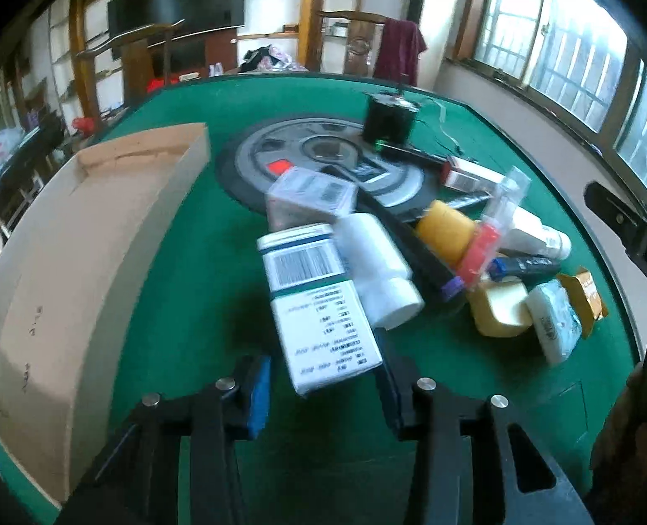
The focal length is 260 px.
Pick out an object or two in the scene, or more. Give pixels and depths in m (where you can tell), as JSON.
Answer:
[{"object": "grey weight plate", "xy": [322, 156], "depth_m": 0.247}, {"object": "open cardboard box", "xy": [71, 256]}, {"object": "white bottle", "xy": [380, 271], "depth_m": 0.119}, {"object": "black motor", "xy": [388, 115], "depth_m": 0.244}]

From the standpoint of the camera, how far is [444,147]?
311 mm

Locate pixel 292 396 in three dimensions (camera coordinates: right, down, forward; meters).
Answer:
(-0.016, 0.068, 0.116)

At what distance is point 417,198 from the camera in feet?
0.726

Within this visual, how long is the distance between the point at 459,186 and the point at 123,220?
1.074ft

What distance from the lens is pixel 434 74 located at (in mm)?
1356

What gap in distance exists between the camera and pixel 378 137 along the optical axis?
26.7 centimetres

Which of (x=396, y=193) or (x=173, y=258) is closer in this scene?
(x=173, y=258)

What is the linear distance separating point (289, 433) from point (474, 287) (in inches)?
5.62

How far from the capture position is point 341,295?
0.351 ft

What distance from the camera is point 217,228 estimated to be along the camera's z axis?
178 millimetres

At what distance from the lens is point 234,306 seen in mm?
143

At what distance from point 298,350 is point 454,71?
2058 mm

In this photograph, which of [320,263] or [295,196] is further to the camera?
[295,196]

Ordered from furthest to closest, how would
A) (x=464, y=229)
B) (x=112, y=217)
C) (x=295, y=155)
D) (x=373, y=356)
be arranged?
(x=295, y=155)
(x=112, y=217)
(x=464, y=229)
(x=373, y=356)

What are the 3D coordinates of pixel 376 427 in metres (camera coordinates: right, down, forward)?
(0.027, 0.084, 0.109)

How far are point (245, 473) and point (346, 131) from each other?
34.4 cm

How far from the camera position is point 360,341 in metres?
0.095
